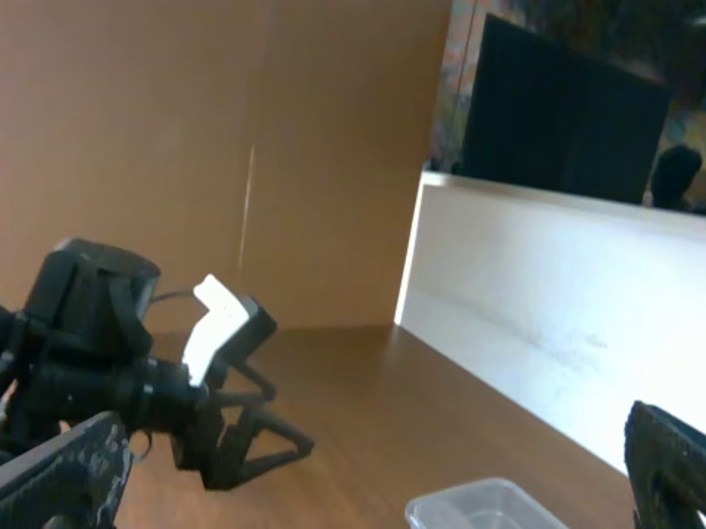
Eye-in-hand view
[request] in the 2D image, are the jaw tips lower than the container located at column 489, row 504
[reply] no
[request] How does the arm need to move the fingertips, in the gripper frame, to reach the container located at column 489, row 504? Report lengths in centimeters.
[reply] right 12.6; down 33.9; forward 25.4
